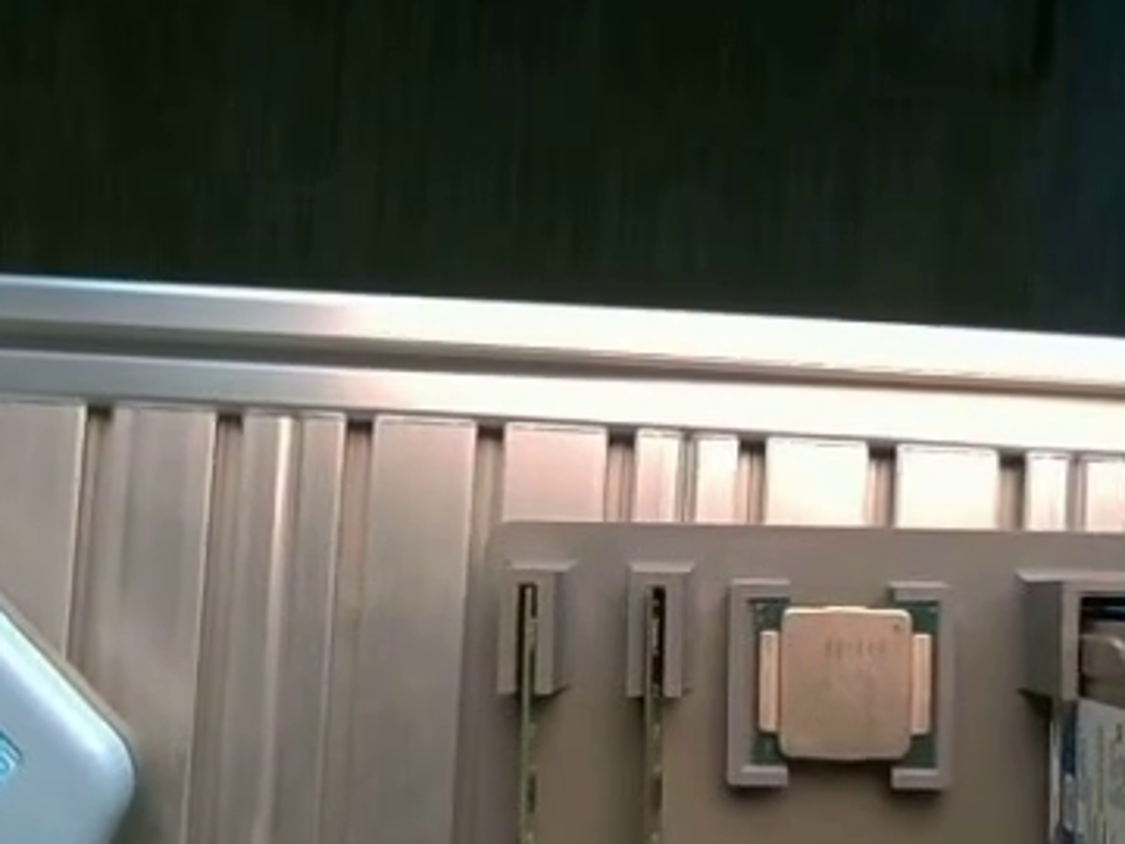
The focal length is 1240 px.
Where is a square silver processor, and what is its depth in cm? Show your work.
Pixel: (848, 654)
Opposite edges: (843, 607), (843, 761)
Span in pixels = 761 - 607 = 154 px
Real span ≈ 4.4 cm
Depth = focal length * real span / span in pixels = 1240 * 4.4 / 154 = 35.4 cm
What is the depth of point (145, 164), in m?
1.222
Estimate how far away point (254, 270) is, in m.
1.217
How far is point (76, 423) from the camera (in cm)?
37.5
